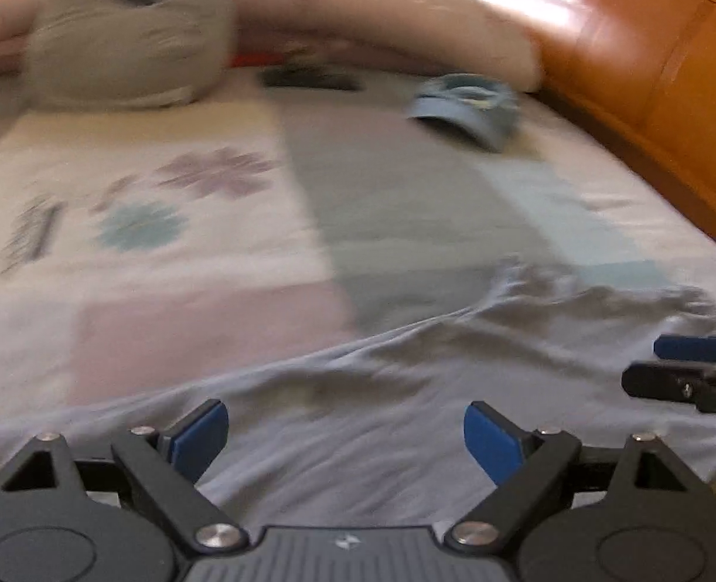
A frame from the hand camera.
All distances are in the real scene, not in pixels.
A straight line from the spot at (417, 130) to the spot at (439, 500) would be 488 mm long.
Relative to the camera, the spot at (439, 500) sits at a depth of 190 mm.
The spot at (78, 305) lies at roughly 233 mm from the camera.
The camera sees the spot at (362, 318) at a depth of 278 mm.
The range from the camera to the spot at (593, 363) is 286 mm.
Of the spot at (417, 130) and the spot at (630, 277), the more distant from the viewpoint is the spot at (417, 130).
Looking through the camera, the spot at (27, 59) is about 409 mm away.
